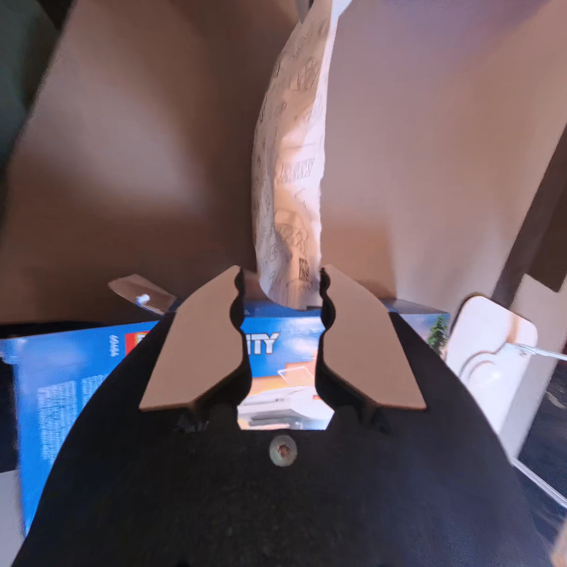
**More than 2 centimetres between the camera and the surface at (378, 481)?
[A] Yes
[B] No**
A

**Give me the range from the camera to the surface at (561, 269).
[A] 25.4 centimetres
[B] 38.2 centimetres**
B

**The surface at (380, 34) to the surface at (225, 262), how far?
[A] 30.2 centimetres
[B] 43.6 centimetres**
A

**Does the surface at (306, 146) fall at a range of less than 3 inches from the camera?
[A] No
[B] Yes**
A

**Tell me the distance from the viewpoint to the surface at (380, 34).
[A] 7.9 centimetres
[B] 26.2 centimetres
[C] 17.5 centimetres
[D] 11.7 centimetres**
B

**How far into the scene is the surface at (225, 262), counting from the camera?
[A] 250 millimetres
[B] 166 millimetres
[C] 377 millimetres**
A

